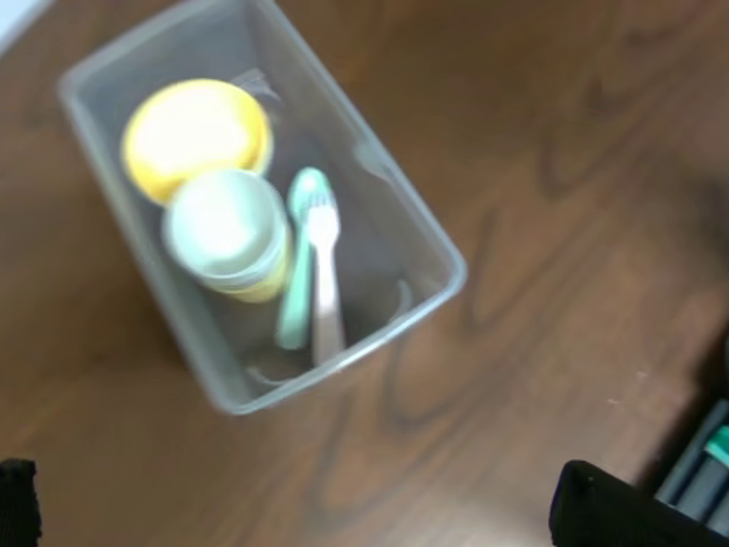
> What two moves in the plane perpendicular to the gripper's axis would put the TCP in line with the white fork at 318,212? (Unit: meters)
Right by 0.027 meters, then down by 0.064 meters
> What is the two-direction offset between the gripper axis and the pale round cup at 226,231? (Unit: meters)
Left by 0.040 meters, then down by 0.044 meters
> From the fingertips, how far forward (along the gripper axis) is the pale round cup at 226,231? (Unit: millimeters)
269 millimeters
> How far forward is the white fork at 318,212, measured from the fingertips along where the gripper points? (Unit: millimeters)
373 millimeters
